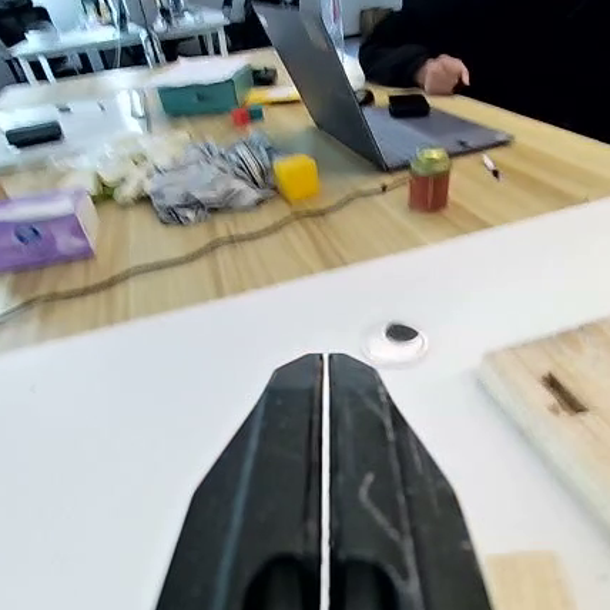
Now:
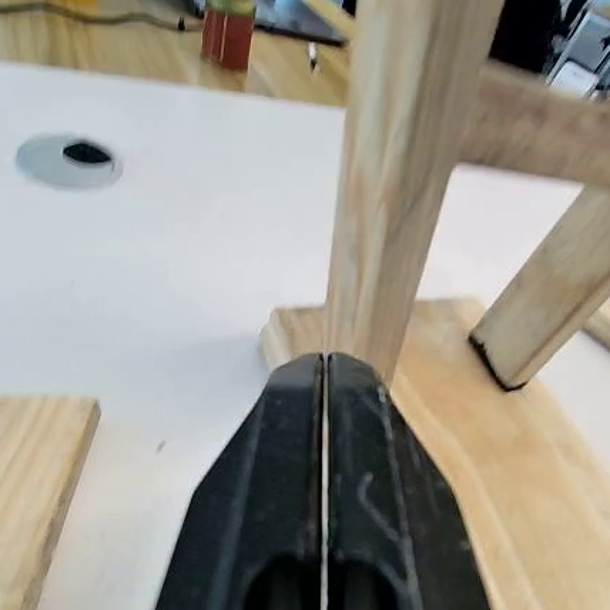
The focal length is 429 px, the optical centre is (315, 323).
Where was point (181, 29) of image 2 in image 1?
[384, 190]
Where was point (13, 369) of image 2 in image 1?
hidden
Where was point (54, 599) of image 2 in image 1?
out of view
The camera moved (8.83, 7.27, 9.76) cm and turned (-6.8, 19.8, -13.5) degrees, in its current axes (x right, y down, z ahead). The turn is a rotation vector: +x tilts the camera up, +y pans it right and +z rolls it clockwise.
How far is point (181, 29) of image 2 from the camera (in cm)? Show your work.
Same point in image 1: (384, 190)
Lens distortion: small
Corrected for the turn = (384, 190) rotated by (6.8, -19.8, 13.5) degrees = (272, 136)
Shift in y = 136 - 29 = 107 px
Pixels from centre = 136 - 323 = -187 px
Depth = (focal length · move down - pixels from centre · move ahead) / shift = (429 · 7.27 - (-187) · 9.76) / 107 = (3118.83 - (-1825.12)) / 107 = 4943.95 / 107 = 46.2 cm
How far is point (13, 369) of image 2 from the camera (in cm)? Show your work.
Same point in image 1: hidden, so can't triangulate
Depth by eye ≈ 17.0 cm
